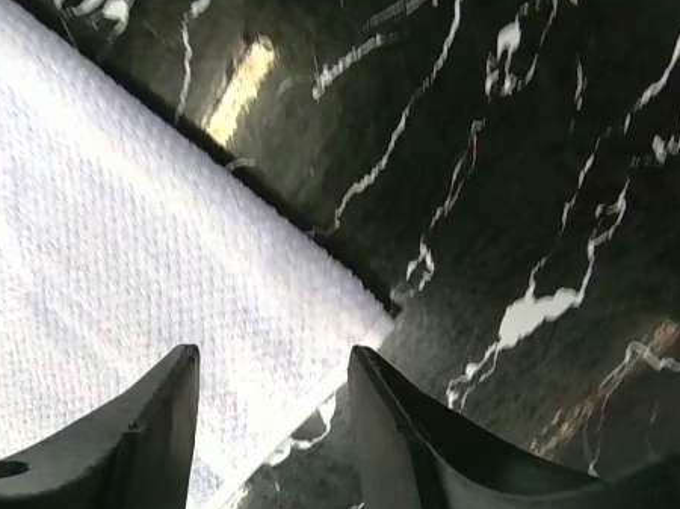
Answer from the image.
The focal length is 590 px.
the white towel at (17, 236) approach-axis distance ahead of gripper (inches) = 3.4
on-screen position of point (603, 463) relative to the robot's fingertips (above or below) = below
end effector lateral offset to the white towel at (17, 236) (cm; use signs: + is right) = -10.4
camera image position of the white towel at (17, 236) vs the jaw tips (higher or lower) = higher
